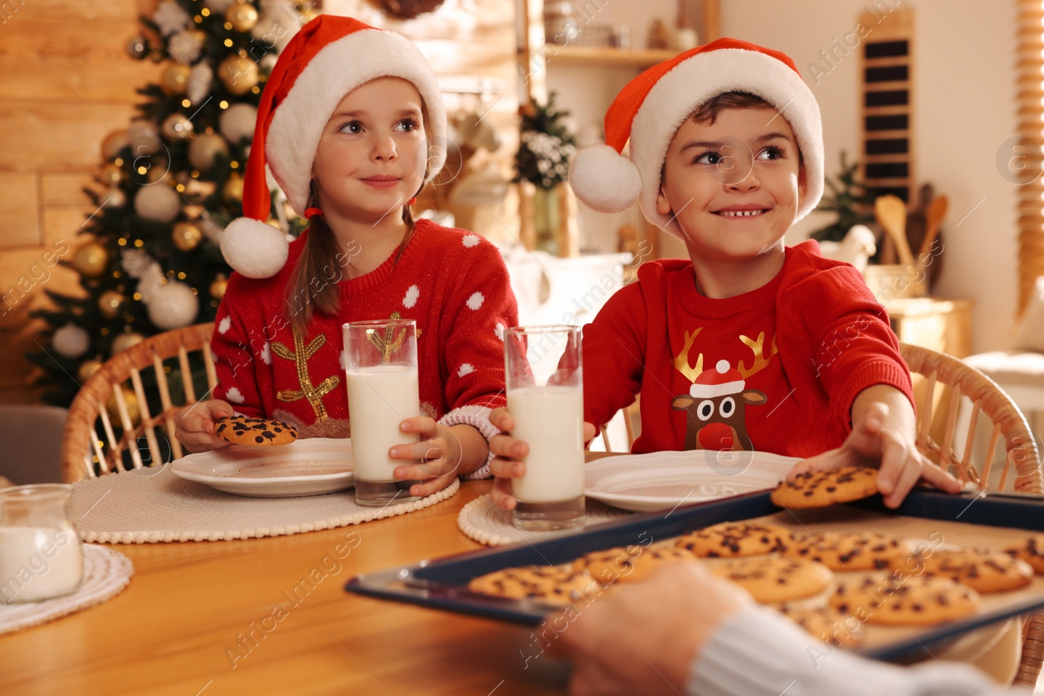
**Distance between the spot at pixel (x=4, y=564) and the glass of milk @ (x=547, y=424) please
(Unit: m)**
0.40 metres

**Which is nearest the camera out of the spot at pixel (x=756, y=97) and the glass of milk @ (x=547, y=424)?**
the glass of milk @ (x=547, y=424)

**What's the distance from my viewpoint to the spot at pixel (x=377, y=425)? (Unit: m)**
1.33 metres

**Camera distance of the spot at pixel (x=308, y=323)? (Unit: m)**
1.74 metres

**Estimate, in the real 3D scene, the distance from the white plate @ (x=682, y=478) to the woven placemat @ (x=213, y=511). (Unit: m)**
0.40 metres

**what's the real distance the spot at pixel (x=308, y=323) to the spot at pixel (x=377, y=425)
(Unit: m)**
0.44 metres

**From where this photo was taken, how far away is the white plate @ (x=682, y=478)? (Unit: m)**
1.37 metres

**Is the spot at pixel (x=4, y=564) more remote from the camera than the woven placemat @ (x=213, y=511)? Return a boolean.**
false

